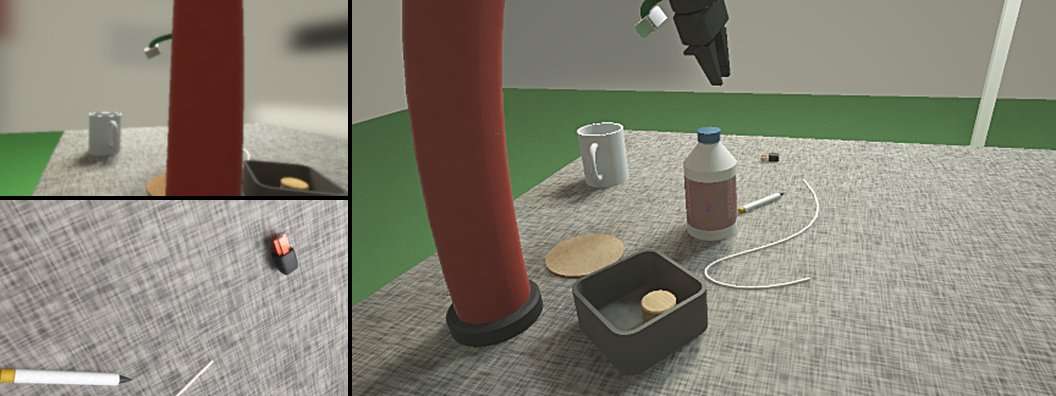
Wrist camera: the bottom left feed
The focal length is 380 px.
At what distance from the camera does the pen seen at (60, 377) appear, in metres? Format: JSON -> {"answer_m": 0.278}
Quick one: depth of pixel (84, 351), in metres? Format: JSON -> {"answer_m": 0.287}
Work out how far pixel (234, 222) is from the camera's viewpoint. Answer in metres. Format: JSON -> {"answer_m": 0.290}
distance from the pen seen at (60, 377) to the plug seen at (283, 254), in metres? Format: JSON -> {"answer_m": 0.195}
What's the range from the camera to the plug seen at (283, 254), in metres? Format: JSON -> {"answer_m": 0.304}
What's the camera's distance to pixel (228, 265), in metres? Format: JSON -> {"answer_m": 0.303}
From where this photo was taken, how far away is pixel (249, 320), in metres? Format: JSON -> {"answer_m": 0.335}
